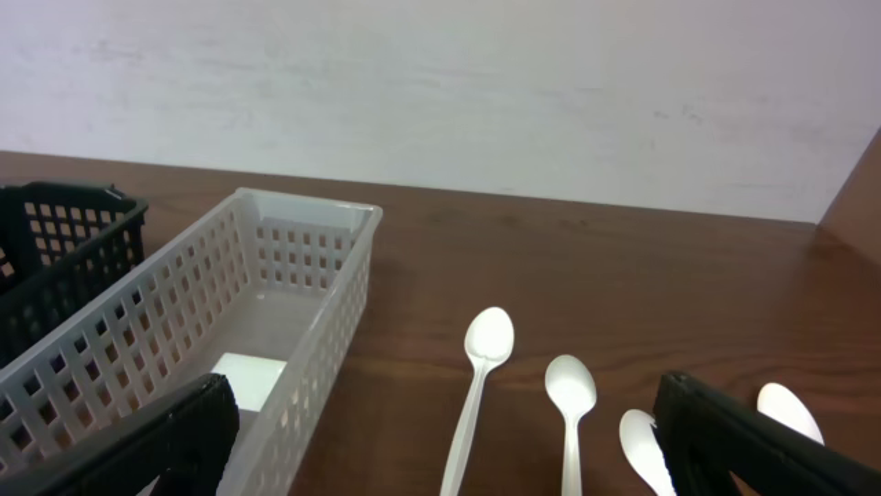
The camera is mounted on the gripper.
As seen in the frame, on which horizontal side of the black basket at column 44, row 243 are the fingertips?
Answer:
right
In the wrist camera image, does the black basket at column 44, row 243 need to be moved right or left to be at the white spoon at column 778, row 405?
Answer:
right
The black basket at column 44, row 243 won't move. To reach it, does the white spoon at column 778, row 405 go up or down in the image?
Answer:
up
